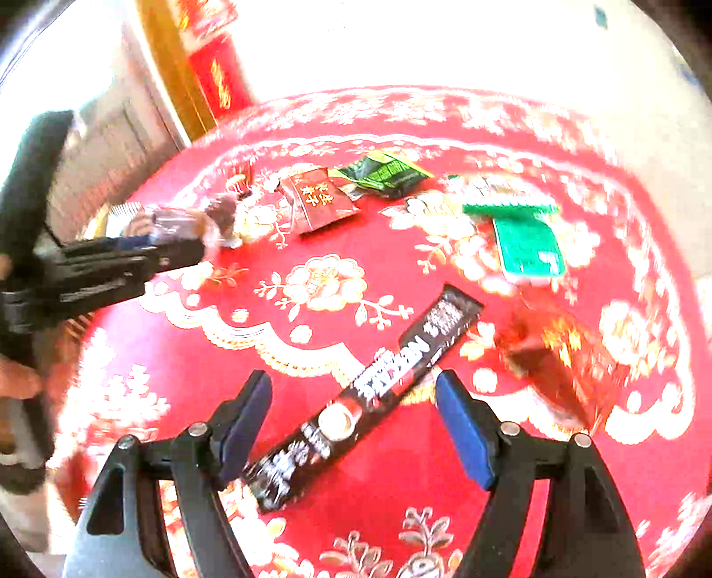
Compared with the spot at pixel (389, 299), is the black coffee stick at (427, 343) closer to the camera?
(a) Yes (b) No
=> (a) Yes
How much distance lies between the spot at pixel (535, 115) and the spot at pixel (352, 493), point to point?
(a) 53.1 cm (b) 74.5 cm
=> (a) 53.1 cm
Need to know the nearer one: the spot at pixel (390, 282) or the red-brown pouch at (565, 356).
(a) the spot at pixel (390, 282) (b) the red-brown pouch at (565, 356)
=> (b) the red-brown pouch at (565, 356)
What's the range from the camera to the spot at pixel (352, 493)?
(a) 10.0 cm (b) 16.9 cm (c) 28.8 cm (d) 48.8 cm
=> (a) 10.0 cm
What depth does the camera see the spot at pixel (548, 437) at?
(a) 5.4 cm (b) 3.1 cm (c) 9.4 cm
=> (c) 9.4 cm
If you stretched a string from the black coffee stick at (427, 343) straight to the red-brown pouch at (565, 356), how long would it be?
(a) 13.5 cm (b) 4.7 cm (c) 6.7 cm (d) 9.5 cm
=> (c) 6.7 cm
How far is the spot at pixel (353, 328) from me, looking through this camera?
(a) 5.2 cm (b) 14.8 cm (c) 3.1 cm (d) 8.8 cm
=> (b) 14.8 cm
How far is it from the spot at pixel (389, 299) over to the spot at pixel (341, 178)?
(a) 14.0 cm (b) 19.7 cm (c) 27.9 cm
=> (a) 14.0 cm
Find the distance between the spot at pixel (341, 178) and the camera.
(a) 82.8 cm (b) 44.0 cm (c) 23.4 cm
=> (c) 23.4 cm
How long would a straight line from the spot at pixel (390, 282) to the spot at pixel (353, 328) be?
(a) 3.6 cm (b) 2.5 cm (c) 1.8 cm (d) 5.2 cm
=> (a) 3.6 cm
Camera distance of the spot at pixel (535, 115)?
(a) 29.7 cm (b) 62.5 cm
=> (a) 29.7 cm
